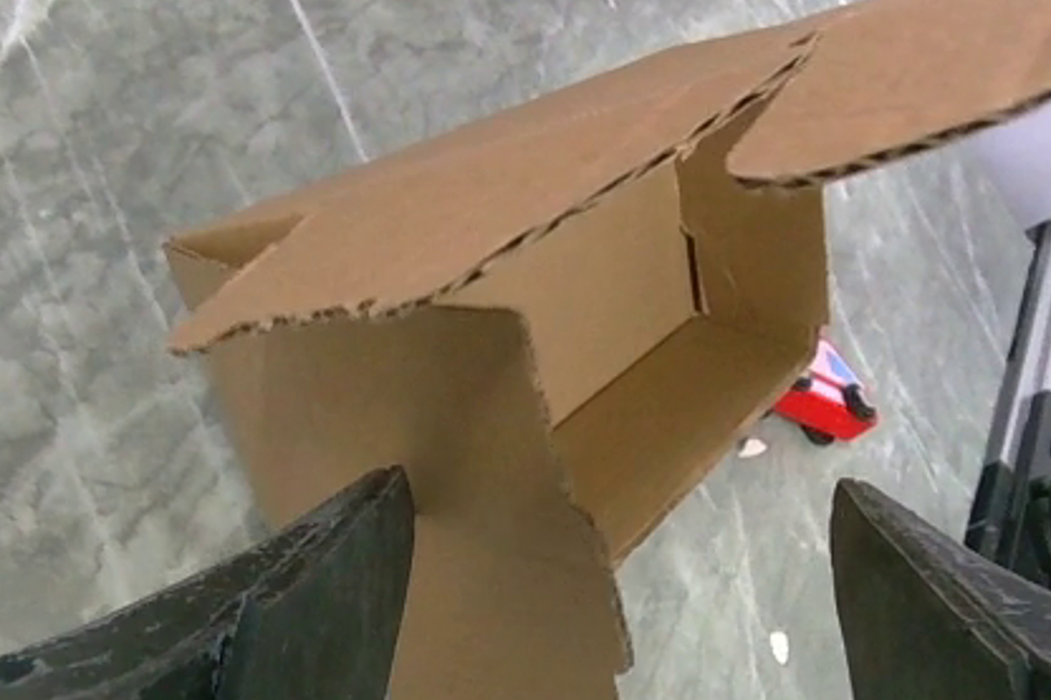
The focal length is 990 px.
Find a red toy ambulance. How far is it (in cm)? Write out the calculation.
Location: (827, 403)
Opposite edges: (804, 433), (853, 375)
Span in the image = √((853 - 804)² + (433 - 375)²) = 76 px
Physical span ≈ 3.1 cm
Depth = focal length · physical span / span in the image = 990 · 3.1 / 76 = 40.4 cm
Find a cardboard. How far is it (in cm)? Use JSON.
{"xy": [630, 243], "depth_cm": 30.4}
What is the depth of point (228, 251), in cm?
17.5
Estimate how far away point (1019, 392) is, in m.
0.543
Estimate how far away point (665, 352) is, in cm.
31.9
